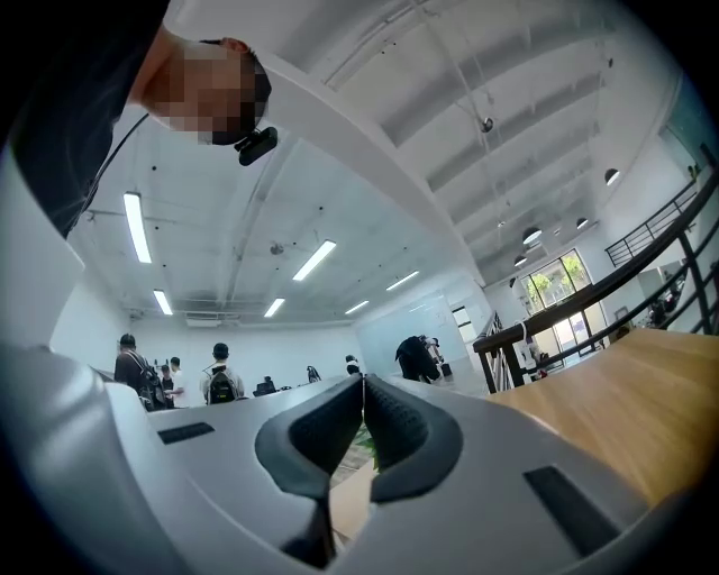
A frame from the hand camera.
(1) Of the two, the spot at (x=489, y=346) and the spot at (x=303, y=189), which is closest to the camera?
Solution: the spot at (x=489, y=346)
(2) Of the two, the spot at (x=436, y=176) and the spot at (x=427, y=363), which is closest to the camera?
Solution: the spot at (x=427, y=363)
(3) Of the two, the spot at (x=345, y=148) and the spot at (x=338, y=188), which is closest to the camera?
Solution: the spot at (x=345, y=148)
(4) From where this photo was taken, how far away is the spot at (x=381, y=171)?
Solution: 1.00 meters
(5) Please give distance of the spot at (x=338, y=188) from the spot at (x=427, y=363).
Solution: 3.03 meters
